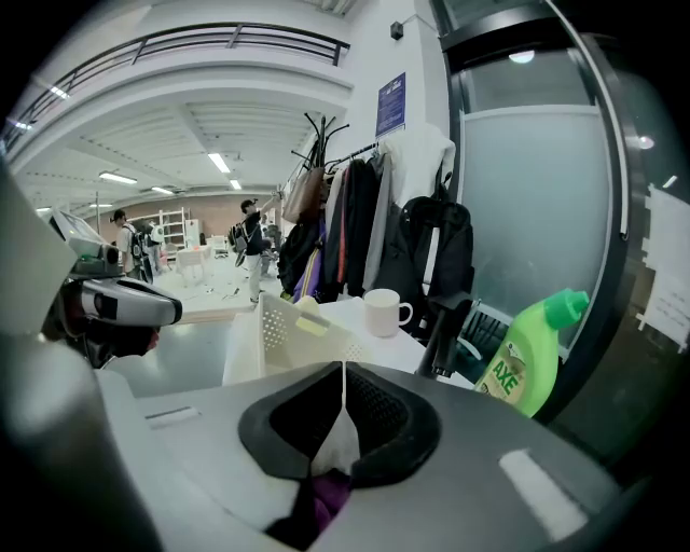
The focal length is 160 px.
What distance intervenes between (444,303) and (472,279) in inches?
17.57

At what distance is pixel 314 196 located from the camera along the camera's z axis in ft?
2.552

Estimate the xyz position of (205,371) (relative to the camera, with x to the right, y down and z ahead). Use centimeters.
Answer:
(-121.4, 79.7, 104.7)

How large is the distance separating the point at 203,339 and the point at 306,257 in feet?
5.301

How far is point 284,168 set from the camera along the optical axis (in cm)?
389.6

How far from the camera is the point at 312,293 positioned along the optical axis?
0.954 metres

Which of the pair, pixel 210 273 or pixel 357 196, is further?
pixel 210 273

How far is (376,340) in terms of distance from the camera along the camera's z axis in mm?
384

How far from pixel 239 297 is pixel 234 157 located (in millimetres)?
3241

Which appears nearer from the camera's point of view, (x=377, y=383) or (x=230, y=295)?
(x=377, y=383)

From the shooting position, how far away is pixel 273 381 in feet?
0.237

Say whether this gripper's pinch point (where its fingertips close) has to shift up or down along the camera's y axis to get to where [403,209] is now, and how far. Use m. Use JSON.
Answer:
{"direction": "up", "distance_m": 0.309}

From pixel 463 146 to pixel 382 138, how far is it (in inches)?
21.66

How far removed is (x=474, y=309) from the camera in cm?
46.7

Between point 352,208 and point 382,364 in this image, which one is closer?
point 382,364

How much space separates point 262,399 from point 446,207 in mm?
694

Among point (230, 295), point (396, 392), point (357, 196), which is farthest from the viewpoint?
point (230, 295)

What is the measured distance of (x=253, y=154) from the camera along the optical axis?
285.6 centimetres

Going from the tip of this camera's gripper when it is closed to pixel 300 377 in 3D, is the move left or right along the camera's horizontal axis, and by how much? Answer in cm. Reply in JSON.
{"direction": "left", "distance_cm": 1.8}

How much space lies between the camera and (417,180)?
0.579 meters

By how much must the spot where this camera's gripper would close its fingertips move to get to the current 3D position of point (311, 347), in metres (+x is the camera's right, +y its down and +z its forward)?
(-0.064, 0.090, 0.219)

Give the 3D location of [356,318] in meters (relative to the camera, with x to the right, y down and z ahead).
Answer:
(0.033, 0.114, 0.471)

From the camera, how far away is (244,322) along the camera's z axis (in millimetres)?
389

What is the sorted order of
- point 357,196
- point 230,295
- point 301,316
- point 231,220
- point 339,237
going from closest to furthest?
point 301,316 → point 357,196 → point 339,237 → point 230,295 → point 231,220

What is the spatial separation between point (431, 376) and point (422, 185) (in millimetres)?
654

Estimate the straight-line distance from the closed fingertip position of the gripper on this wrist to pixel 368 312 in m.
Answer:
0.286

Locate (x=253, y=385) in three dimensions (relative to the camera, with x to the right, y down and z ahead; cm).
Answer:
(-4.4, 5.1, 6.4)
